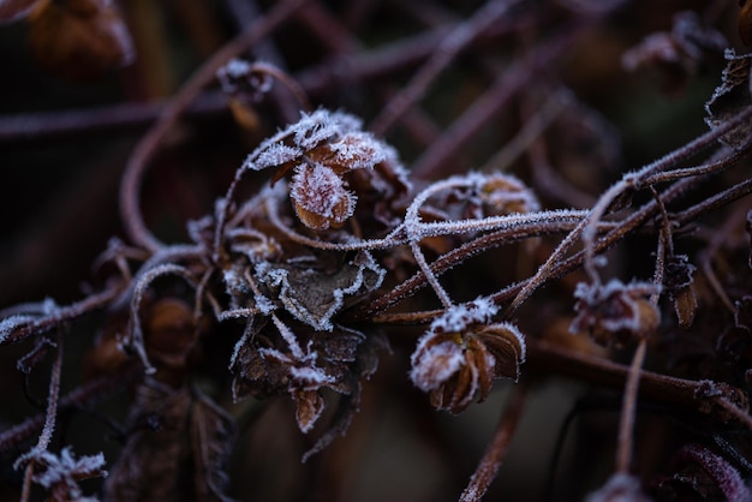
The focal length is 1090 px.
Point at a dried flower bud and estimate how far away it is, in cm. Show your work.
Position in the image: (465, 356)
Opposite edges: (419, 388), (511, 324)
Size in the image = √((511 - 419)² + (388 - 324)²) = 112 px
Physical size ≈ 1.8 cm
Depth = focal length · physical size / size in the image = 1090 · 1.8 / 112 = 17.5 cm
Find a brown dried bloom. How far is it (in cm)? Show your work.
Position in the image: (322, 165)
Opposite edges: (246, 168), (392, 150)
Size in the image = √((392 - 246)² + (168 - 150)²) = 147 px
Physical size ≈ 2.4 cm
Depth = focal length · physical size / size in the image = 1090 · 2.4 / 147 = 17.8 cm
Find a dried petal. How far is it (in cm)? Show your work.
Position in the image: (321, 197)
Opposite edges: (296, 169), (344, 223)
Size in the image = √((344 - 296)² + (223 - 169)²) = 72 px
Physical size ≈ 1.2 cm
Depth = focal length · physical size / size in the image = 1090 · 1.2 / 72 = 18.2 cm
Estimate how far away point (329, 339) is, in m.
0.183
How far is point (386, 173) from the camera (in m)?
0.196
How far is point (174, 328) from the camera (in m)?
0.204
